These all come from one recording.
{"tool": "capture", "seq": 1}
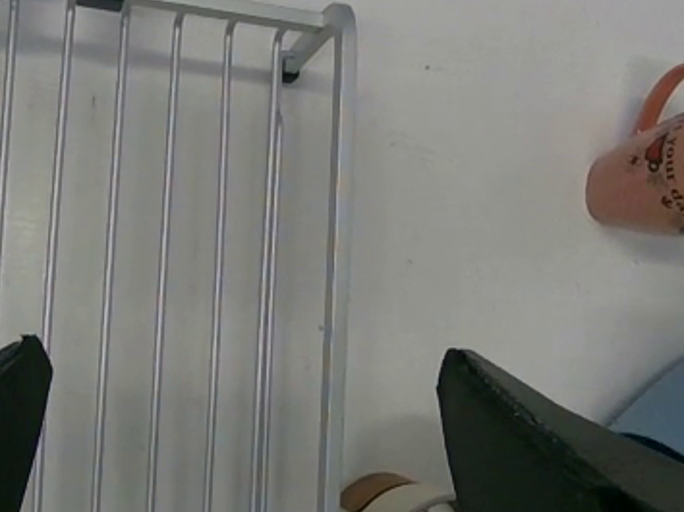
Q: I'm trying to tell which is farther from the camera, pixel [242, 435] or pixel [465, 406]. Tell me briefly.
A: Pixel [242, 435].
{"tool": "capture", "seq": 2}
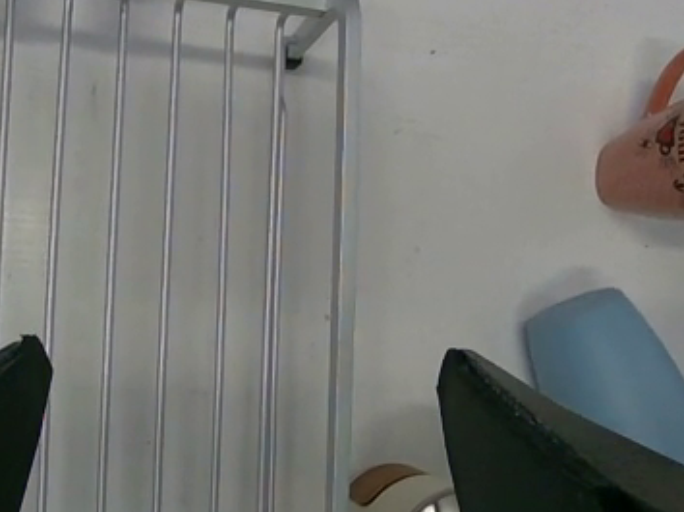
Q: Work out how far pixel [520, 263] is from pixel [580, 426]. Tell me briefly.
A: 0.348m
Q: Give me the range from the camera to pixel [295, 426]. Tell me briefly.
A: About 0.388m from the camera.
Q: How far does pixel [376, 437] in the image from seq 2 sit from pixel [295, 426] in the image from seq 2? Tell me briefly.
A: 0.046m or so.
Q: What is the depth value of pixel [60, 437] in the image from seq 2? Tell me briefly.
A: About 0.343m.
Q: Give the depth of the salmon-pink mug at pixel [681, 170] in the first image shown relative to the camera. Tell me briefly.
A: Roughly 0.393m from the viewpoint.
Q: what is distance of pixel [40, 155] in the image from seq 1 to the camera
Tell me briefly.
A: It's about 0.355m away.
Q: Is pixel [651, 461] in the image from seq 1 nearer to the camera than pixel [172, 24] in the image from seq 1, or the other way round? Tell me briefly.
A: That would be pixel [651, 461] in the image from seq 1.
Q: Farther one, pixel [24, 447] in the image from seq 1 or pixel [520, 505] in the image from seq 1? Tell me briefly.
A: pixel [24, 447] in the image from seq 1
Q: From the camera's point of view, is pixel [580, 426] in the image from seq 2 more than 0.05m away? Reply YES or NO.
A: YES
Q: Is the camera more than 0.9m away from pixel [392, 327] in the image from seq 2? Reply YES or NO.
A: NO
